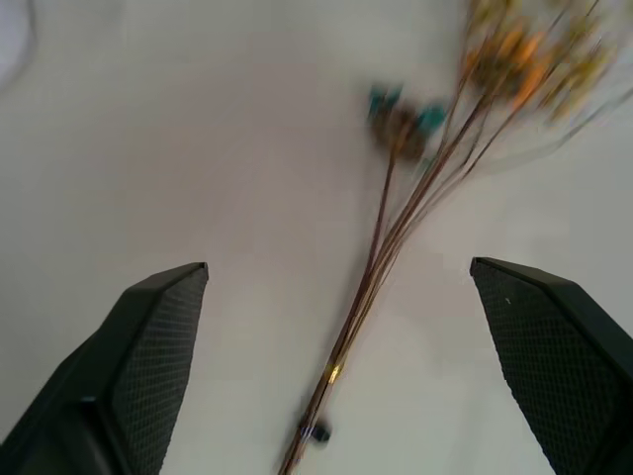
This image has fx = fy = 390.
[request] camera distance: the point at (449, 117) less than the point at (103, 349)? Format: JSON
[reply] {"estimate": false}
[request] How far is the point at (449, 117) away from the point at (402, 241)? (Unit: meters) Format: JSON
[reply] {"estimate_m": 0.067}
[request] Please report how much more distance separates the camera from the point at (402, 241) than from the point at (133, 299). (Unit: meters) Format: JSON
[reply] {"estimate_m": 0.109}
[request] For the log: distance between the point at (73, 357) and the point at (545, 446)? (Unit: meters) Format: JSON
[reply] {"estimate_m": 0.085}
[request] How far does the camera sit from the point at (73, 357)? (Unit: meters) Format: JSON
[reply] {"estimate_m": 0.062}
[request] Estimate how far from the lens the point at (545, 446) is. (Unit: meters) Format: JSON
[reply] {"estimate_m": 0.072}
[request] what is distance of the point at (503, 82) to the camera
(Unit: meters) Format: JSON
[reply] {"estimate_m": 0.186}
